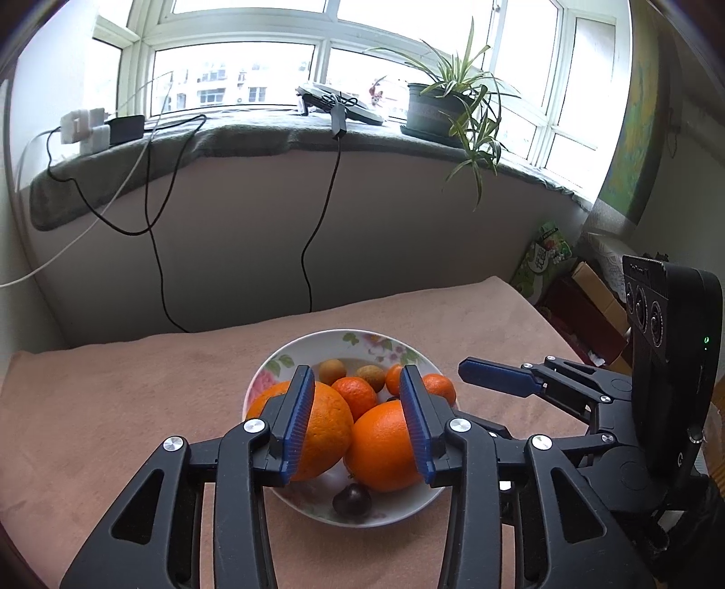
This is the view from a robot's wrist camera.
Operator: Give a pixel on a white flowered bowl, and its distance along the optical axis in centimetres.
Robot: x=317, y=347, 25 cm
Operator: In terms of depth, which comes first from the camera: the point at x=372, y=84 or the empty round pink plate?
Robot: not in view
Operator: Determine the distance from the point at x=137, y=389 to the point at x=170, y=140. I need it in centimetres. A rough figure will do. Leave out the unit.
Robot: 29
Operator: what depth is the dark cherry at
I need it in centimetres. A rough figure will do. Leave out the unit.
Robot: 14
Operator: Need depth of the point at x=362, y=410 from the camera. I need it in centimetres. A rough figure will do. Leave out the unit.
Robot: 20
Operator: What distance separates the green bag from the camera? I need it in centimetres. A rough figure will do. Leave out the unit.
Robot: 68
